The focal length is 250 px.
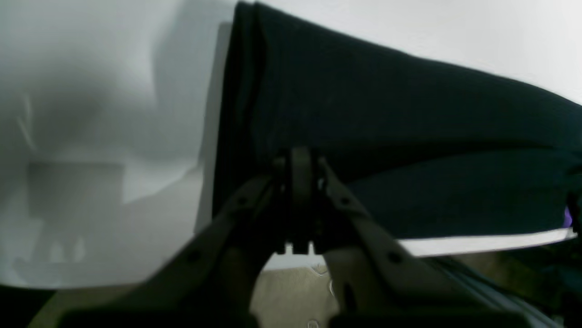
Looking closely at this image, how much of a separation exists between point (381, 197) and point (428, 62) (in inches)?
4.71

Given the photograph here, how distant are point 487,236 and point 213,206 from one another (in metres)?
0.268

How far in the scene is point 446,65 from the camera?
210 millimetres

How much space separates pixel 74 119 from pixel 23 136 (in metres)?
0.031

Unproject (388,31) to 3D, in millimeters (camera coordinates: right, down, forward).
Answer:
(72, -104, 190)

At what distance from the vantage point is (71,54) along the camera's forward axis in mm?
145

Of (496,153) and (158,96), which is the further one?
(496,153)

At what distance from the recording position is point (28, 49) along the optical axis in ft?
0.456

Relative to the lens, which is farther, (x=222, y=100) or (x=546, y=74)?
(x=546, y=74)

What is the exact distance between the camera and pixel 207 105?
6.66 inches

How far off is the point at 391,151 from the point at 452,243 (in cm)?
12.0

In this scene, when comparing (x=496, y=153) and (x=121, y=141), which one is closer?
(x=121, y=141)

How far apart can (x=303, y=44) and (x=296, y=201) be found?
0.128m

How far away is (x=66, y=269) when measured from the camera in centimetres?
17.1

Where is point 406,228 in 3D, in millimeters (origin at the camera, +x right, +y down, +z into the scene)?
(98, 55, 220)

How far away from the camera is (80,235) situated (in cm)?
16.8

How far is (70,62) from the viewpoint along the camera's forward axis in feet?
0.477

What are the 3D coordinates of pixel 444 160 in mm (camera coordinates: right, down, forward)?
(131, -6, 218)

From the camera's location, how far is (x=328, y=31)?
179 mm

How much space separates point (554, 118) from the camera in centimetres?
25.4

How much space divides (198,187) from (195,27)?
10.7 cm
